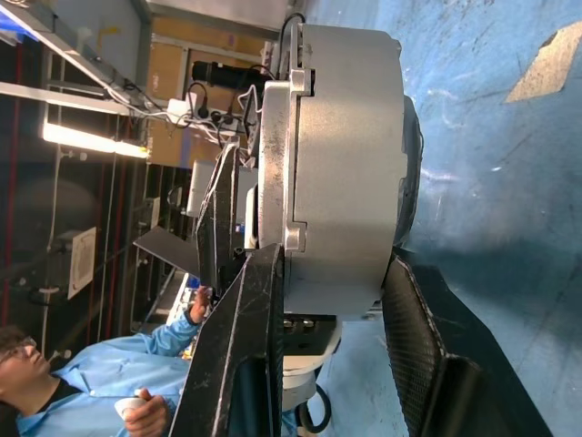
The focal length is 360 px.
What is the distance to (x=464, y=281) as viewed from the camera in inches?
5.87

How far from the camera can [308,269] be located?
89 mm

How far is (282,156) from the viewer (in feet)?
0.30

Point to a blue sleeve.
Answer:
(170, 338)

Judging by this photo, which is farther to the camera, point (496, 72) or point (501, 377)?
point (496, 72)

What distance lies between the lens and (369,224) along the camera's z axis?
0.278 ft

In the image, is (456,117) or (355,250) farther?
(456,117)

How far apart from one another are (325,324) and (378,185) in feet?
0.34

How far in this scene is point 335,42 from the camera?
9.4 cm

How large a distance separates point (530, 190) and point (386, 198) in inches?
2.91

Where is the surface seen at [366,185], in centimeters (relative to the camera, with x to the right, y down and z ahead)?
(1.8, -0.8, 8.4)

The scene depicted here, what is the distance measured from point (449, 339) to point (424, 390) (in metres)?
0.01

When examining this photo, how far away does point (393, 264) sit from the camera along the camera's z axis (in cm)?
8.7

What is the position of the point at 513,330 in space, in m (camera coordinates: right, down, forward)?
(0.077, 0.038, 0.121)

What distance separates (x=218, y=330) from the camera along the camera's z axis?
6.8cm

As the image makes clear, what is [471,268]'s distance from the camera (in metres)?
0.15

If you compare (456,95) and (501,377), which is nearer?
(501,377)

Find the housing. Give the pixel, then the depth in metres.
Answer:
(340, 155), 0.084 metres

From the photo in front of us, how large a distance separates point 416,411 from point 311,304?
3.9 centimetres
